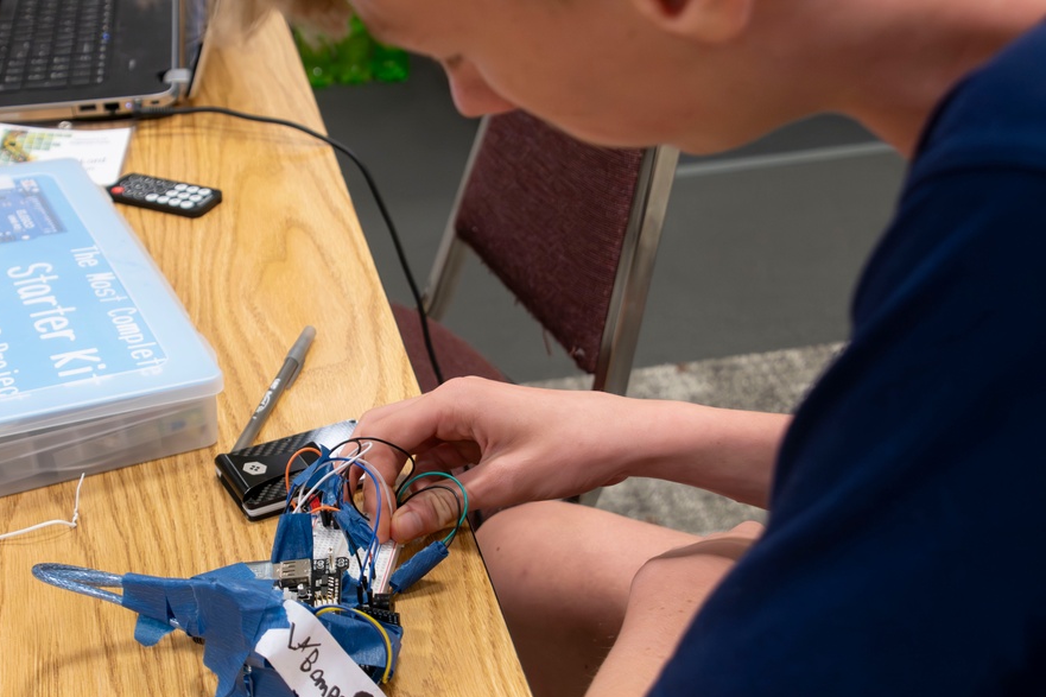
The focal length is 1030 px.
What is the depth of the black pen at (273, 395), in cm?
78.8
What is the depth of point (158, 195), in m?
0.980
